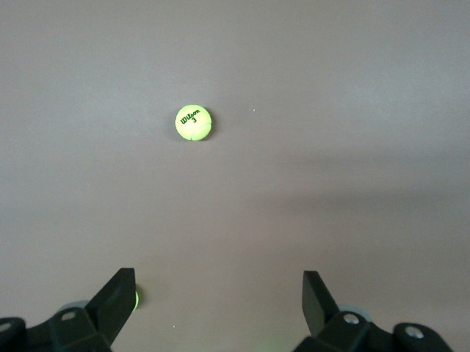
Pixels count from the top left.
To fit around the ball seen at <193, 122>, the fingers should spread 6.6 cm.
The camera depth at the ball seen at <193, 122> is 52.5 cm.
